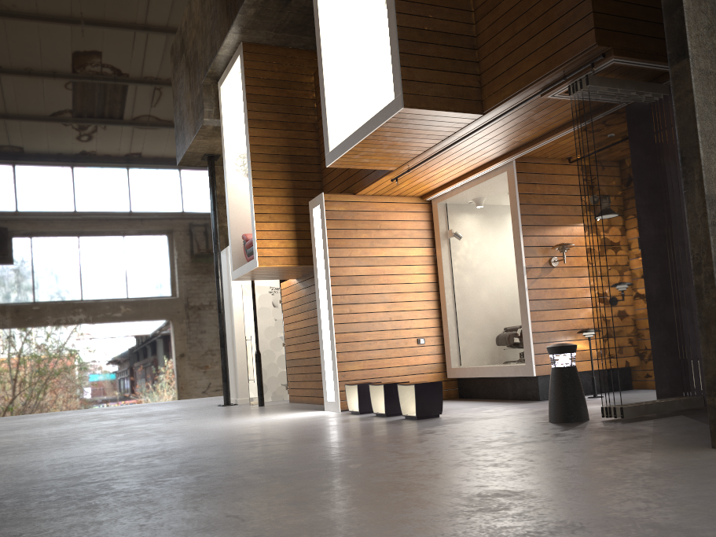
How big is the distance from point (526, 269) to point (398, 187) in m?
2.28

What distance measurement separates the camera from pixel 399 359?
1000 centimetres

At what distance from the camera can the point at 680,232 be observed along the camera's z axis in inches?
250

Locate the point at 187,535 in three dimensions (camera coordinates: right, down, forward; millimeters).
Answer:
(-733, 1144, 2925)

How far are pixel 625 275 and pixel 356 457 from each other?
2882 mm

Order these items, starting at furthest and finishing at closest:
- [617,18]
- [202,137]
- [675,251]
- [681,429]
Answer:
[202,137], [675,251], [617,18], [681,429]

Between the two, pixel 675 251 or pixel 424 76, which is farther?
pixel 424 76

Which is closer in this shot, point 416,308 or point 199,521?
point 199,521

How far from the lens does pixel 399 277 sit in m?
10.2

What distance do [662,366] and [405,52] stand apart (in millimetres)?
3784

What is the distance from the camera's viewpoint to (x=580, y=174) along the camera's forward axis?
6258 millimetres

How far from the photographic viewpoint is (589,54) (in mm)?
5919

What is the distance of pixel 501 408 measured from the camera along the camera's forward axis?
7995mm

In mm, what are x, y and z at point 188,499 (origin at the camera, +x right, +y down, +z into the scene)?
(-935, 1271, 3760)

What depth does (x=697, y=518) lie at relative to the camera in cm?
254

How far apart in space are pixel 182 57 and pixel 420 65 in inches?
329

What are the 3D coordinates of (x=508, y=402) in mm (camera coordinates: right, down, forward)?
(1905, 1704, 8736)

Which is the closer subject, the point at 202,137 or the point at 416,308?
the point at 416,308

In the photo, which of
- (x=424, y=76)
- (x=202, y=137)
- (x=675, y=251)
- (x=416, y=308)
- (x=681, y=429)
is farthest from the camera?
(x=202, y=137)

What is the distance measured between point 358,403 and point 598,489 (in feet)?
18.7

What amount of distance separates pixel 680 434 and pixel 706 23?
105 inches

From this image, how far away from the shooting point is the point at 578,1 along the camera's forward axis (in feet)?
19.4

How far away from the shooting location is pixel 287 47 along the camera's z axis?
11347mm
